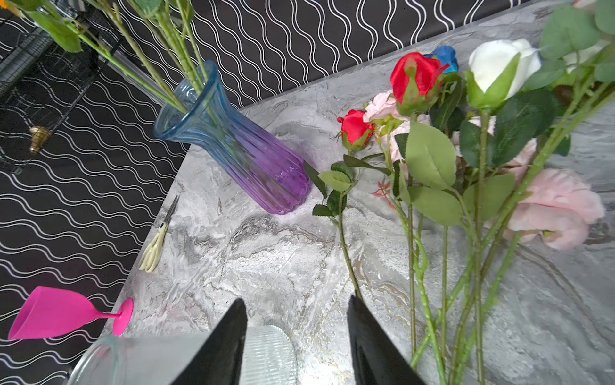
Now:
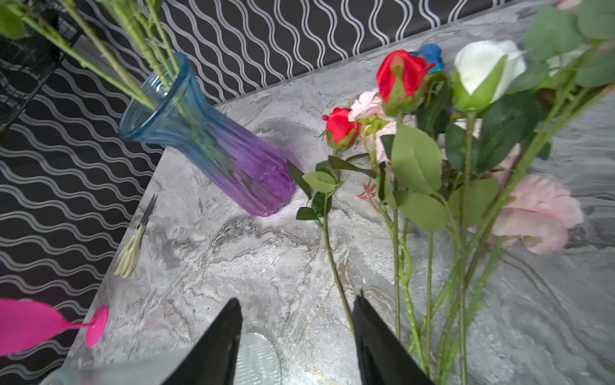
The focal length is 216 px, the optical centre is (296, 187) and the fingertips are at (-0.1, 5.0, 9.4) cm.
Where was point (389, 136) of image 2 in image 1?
[403, 135]
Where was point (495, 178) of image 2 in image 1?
[511, 174]
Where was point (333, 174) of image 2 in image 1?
[348, 173]
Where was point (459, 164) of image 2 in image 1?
[474, 161]
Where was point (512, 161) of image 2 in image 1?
[528, 157]
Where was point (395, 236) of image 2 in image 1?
[410, 231]
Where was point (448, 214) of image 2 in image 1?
[462, 208]
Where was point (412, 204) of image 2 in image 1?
[426, 199]
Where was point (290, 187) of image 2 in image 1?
[306, 186]
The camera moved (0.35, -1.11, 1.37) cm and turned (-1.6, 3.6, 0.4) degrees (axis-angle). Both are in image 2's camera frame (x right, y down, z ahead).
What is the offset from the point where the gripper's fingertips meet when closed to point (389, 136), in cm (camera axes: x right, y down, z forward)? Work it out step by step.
Same point in image 1: (403, 135)
Lens distortion: small
With the camera's turn undone = (403, 135) rotated by (1.6, -3.6, -0.4) degrees = (387, 129)
Shift in y = 129 - 136 = -7 px, too small to triangulate
Depth ≈ 25.3 cm
Right of the camera ≈ 10.9 cm
Down from the camera ≈ -5.5 cm
Offset = (right, down, depth) - fingertips = (10.9, -5.5, 25.3) - (-0.1, 5.0, 9.4) = (11.0, -10.5, 15.9) cm
Between the fingers? no
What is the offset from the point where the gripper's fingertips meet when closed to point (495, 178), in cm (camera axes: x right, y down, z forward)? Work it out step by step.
Same point in image 1: (511, 174)
Lens distortion: small
With the camera's turn undone = (511, 174) rotated by (1.6, -3.6, -0.4) degrees = (486, 167)
Shift in y = 167 - 178 = -11 px
Pixels from centre = 167 - 187 = -20 px
Depth = (focal length * move down - pixels from centre * move ahead) / shift = (216 * (-1.11) - (-20) * 1.37) / (-11) = (-239.76 - (-27.4)) / (-11) = -212.36 / (-11) = 19.3 cm
Right of the camera ≈ 17.9 cm
Down from the camera ≈ -0.7 cm
Offset = (right, down, depth) - fingertips = (17.9, -0.7, 19.3) - (-0.1, 5.0, 9.4) = (18.0, -5.7, 9.9) cm
Between the fingers? no
